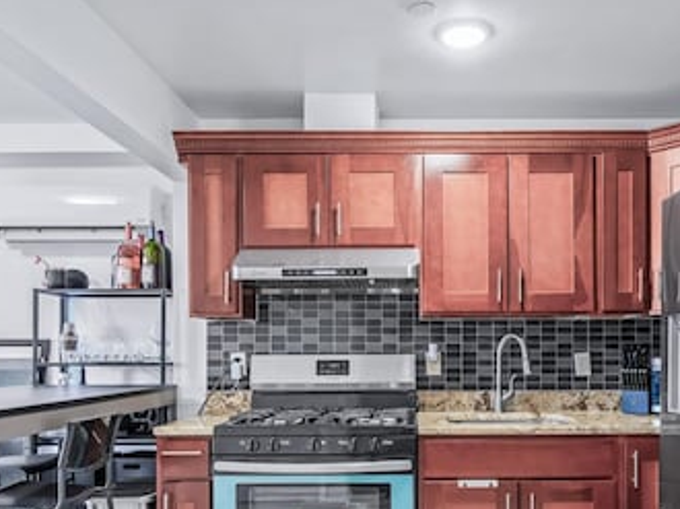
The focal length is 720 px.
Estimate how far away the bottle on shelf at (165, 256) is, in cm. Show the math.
Edges: (163, 230), (170, 290)
Physical size ≈ 31.6 cm
Apparent size = √((170 − 163)² + (290 − 230)²) = 60 px
Distance = focal length × physical size / apparent size = 720 × 31.6 / 60 = 379.2 cm
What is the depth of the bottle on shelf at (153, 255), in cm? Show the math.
Edges: (154, 229), (152, 288)
Physical size ≈ 30.0 cm
Apparent size = √((154 − 152)² + (288 − 229)²) = 59 px
Distance = focal length × physical size / apparent size = 720 × 30.0 / 59 = 366.1 cm
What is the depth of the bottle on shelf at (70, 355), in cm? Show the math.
Edges: (68, 321), (72, 382)
Physical size ≈ 32.7 cm
Apparent size = √((72 − 68)² + (382 − 321)²) = 61 px
Distance = focal length × physical size / apparent size = 720 × 32.7 / 61 = 386.0 cm
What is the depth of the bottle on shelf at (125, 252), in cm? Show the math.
Edges: (128, 222), (125, 289)
Physical size ≈ 33.5 cm
Apparent size = √((128 − 125)² + (289 − 222)²) = 67 px
Distance = focal length × physical size / apparent size = 720 × 33.5 / 67 = 360.0 cm
